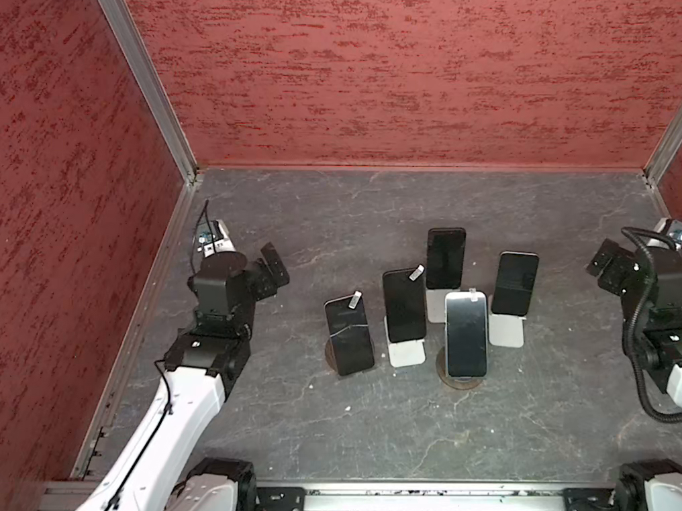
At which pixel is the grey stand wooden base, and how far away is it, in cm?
(456, 383), 88.7 cm
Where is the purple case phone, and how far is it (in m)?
(347, 324), 0.854 m
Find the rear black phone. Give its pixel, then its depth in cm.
(446, 249), 109.6 cm
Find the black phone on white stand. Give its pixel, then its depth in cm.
(407, 283), 84.6 cm
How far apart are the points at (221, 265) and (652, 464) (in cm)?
65.3
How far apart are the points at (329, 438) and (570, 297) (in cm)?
55.3
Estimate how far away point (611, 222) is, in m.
1.139
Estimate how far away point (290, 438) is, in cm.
82.9
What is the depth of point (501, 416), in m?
0.859
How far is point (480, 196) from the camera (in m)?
1.188
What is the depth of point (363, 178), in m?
1.225
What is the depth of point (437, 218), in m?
1.146
